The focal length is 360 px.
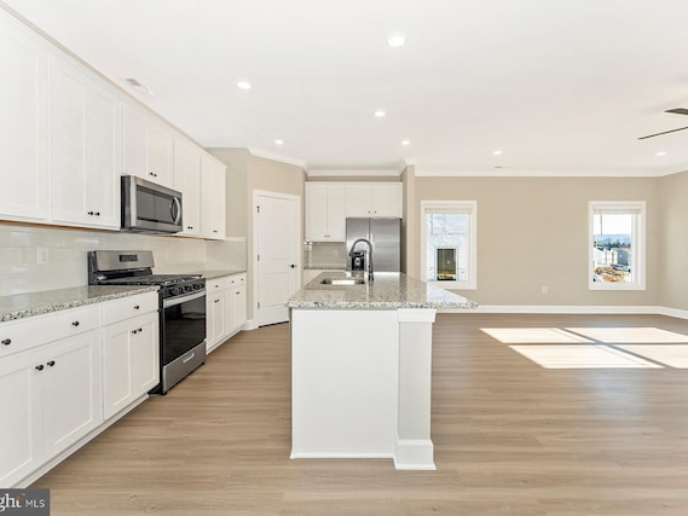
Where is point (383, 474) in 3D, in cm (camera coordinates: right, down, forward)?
(21, 112, 185)

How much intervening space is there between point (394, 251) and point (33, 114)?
15.6 ft

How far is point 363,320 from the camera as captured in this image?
6.48 feet

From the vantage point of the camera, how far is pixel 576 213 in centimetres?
647

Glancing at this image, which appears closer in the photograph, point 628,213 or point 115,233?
point 115,233

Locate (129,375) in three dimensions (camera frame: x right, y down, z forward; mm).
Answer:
(-1452, 798, 2487)

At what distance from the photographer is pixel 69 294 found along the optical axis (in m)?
2.30

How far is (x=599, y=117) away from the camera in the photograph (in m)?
3.91

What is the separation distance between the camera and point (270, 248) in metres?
5.52

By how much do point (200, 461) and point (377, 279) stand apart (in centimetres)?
183

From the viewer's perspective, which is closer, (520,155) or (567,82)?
(567,82)

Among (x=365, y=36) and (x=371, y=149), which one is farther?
(x=371, y=149)

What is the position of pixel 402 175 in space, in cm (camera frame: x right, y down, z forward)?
(105, -147, 641)

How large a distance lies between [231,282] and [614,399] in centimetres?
404

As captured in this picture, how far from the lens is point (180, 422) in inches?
97.1

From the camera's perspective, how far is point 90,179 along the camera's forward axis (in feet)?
8.23

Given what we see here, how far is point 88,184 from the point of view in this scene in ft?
8.18

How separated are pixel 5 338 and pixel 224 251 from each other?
366 cm

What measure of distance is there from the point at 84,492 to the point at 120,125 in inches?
97.1

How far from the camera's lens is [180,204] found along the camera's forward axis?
365cm

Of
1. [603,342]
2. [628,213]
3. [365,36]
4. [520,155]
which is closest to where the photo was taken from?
[365,36]

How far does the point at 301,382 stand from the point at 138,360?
53.1 inches

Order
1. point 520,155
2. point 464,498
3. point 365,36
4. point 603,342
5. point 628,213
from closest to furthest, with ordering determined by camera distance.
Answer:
point 464,498
point 365,36
point 603,342
point 520,155
point 628,213
